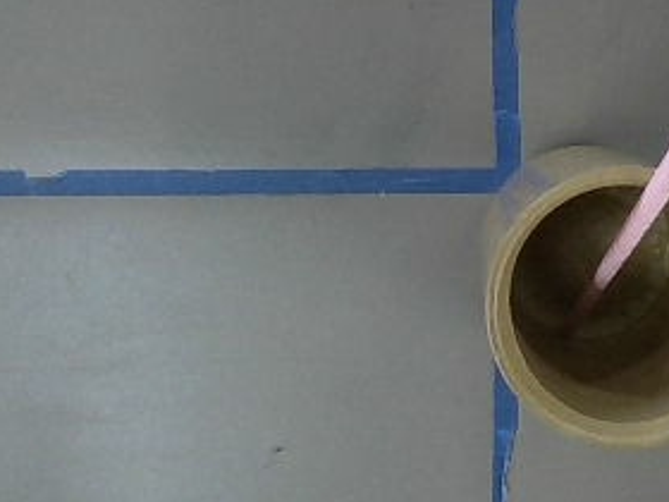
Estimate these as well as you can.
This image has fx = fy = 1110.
The surface at <326, 120> is how far from the camera? Roughly is fine. -> about 17 inches
What distance separates the surface at <235, 158> from the camera? Roughly is fine. -> about 18 inches
So how far away from us is the surface at <419, 60> in this picture? Roughly is fine. -> about 17 inches
Less than 40 inches between the lens and the surface at <665, 319>? True or false? -> true
